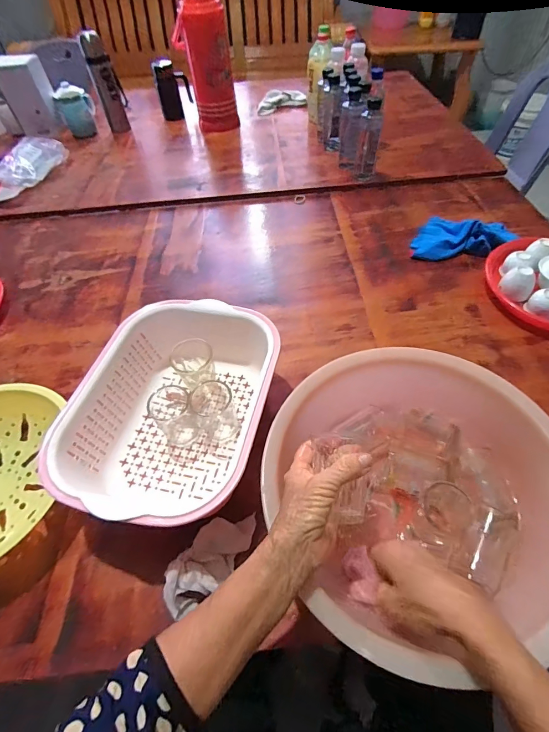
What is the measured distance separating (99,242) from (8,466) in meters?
0.536

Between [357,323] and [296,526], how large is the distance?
16.45 inches

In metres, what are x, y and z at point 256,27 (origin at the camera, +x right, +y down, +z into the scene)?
(-0.106, -2.048, 2.152)

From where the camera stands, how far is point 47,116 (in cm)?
120.9

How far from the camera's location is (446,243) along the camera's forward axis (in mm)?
729

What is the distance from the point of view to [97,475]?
48.4cm

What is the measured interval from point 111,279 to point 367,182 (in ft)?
2.206

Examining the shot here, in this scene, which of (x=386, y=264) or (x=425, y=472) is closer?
(x=425, y=472)

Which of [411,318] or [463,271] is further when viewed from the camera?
[463,271]

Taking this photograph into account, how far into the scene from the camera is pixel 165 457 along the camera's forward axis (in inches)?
20.41

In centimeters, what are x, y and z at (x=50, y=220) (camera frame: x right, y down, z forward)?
(-57.8, -37.8, 95.8)

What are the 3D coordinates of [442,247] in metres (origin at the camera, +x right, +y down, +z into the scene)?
(0.345, -0.243, 0.729)

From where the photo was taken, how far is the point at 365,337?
0.626 m

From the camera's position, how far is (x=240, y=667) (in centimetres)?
29.5

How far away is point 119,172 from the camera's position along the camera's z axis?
1.021 meters

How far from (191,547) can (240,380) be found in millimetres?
243

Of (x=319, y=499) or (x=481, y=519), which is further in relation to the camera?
(x=481, y=519)

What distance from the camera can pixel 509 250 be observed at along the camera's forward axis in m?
0.696

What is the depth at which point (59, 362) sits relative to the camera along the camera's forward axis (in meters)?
0.659

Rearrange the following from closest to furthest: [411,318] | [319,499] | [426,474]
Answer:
1. [319,499]
2. [426,474]
3. [411,318]

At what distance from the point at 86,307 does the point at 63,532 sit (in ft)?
1.379

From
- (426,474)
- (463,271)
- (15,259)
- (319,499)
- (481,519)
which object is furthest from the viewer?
(15,259)

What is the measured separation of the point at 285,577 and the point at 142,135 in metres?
1.473
